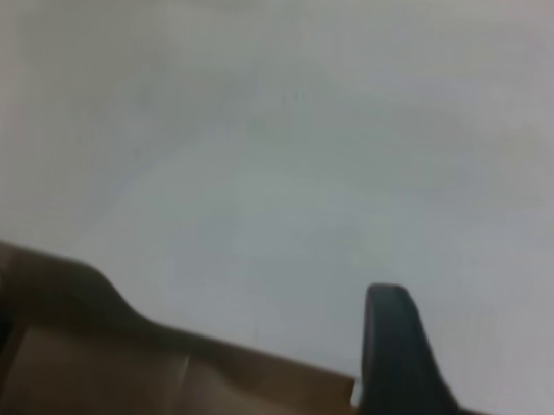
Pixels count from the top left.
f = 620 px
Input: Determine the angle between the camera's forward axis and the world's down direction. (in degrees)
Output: 16
